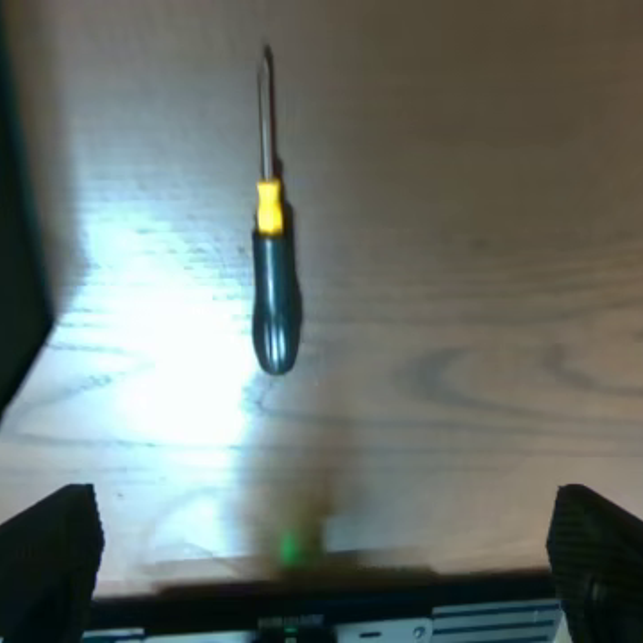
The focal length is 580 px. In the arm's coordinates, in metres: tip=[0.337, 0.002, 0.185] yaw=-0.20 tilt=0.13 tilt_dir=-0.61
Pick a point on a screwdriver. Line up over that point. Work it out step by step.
Screwdriver: pixel (277, 315)
Spot straight below the gripper: (275, 207)
Error right in the image ≈ -0.001 m
Error up in the image ≈ -0.052 m
Image right, in the arm's axes = (cos(yaw), sin(yaw)) = (cos(-0.20), sin(-0.20)) = (0.980, -0.199)
Image up, in the arm's axes = (-sin(yaw), cos(yaw)) = (0.199, 0.980)
Move = error right · image right + error up · image up = -0.001 · (0.980, -0.199) + (-0.052) · (0.199, 0.980) = (-0.011, -0.051) m
Goal = tip + move = (0.337, 0.002) + (-0.011, -0.051) = (0.326, -0.049) m
Length of the move = √((-0.011)² + (-0.051)²) = 0.052 m
Already lined up (within 0.02 m)? 0.052 ≥ 0.02, so no
